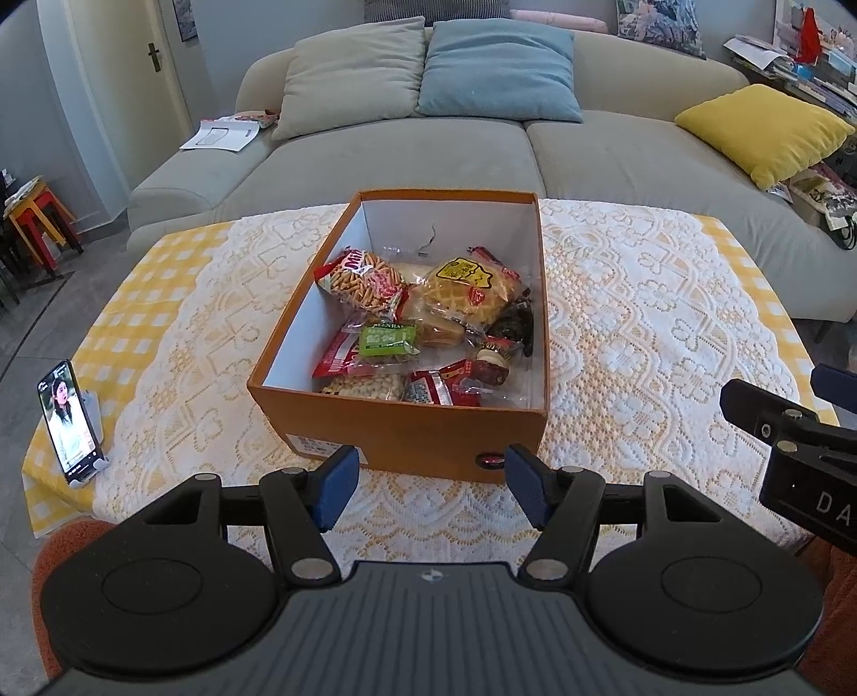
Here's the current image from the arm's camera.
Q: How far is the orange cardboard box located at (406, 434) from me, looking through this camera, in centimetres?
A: 27.5
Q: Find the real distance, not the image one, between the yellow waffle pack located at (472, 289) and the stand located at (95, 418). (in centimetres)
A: 50.6
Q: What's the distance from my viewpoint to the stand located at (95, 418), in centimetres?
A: 38.7
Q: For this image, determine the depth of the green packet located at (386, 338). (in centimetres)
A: 34.8
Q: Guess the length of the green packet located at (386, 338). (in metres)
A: 0.050
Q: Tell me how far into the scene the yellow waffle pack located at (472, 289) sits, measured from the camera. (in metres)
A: 0.383
